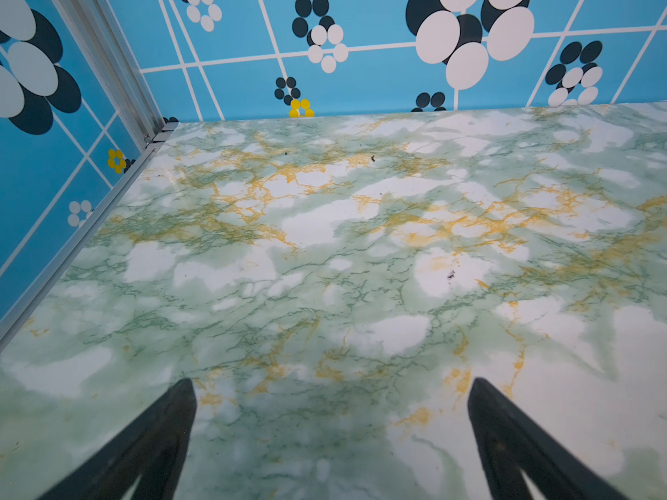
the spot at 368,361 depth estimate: 7 inches.
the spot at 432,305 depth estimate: 8 inches.
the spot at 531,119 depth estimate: 14 inches.
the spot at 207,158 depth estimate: 13 inches.
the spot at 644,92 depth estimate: 16 inches.
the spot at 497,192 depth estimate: 11 inches.
